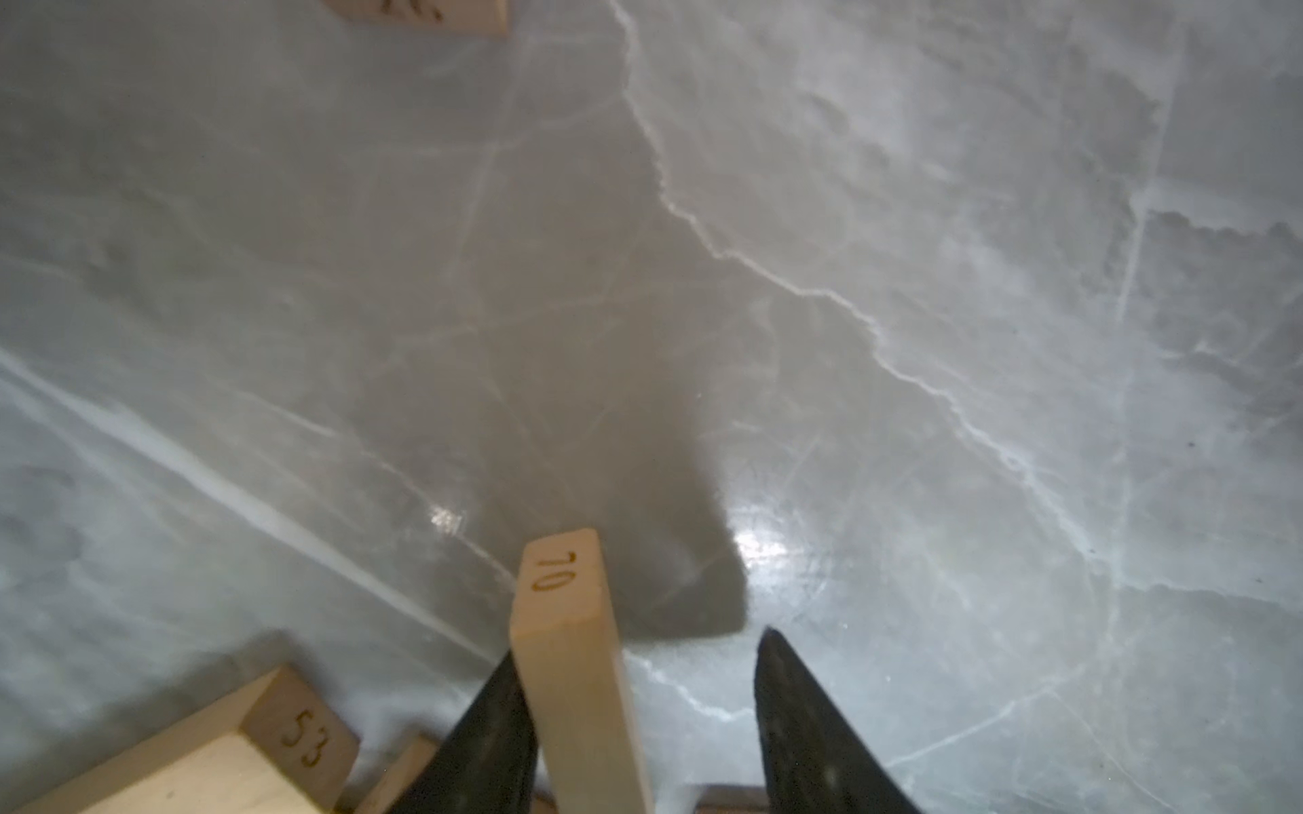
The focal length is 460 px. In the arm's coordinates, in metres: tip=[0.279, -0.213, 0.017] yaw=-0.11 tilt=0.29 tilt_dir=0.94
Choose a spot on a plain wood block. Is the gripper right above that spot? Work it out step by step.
Plain wood block: pixel (563, 620)
Where the gripper would land: (645, 638)
Offset right in the picture ≈ -0.016 m
Offset up in the picture ≈ 0.021 m
Picture right, in the arm's axes = (cos(yaw), sin(yaw)) = (cos(-0.11), sin(-0.11)) = (0.994, -0.110)
Picture up, in the arm's axes = (-sin(yaw), cos(yaw)) = (0.110, 0.994)
Move = offset right × picture right + offset up × picture up = -0.016 × (0.994, -0.110) + 0.021 × (0.110, 0.994) = (-0.014, 0.023) m
Goal = tip + move = (0.279, -0.213) + (-0.014, 0.023) = (0.265, -0.190) m
Length of the move = √((-0.014)² + 0.023²) = 0.027 m
Lined up (within 0.02 m)? 0.027 ≥ 0.02, so no
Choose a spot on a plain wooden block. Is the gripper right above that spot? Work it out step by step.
Plain wooden block: pixel (260, 753)
Where the gripper would land: (645, 638)
Offset right in the picture ≈ -0.069 m
Offset up in the picture ≈ -0.004 m
Picture right, in the arm's axes = (cos(yaw), sin(yaw)) = (cos(-0.11), sin(-0.11)) = (0.994, -0.110)
Picture up, in the arm's axes = (-sin(yaw), cos(yaw)) = (0.110, 0.994)
Move = offset right × picture right + offset up × picture up = -0.069 × (0.994, -0.110) + (-0.004) × (0.110, 0.994) = (-0.069, 0.004) m
Goal = tip + move = (0.279, -0.213) + (-0.069, 0.004) = (0.210, -0.209) m
Length of the move = √((-0.069)² + 0.004²) = 0.069 m
Lined up (within 0.02 m)? 0.069 ≥ 0.02, so no
